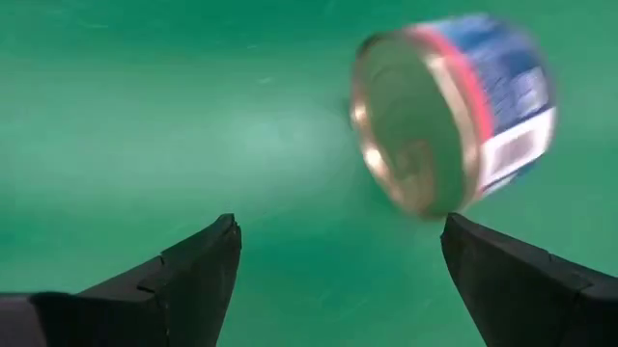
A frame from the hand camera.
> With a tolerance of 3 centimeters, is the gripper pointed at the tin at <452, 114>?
nope
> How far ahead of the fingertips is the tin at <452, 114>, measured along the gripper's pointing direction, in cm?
1.3 centimeters
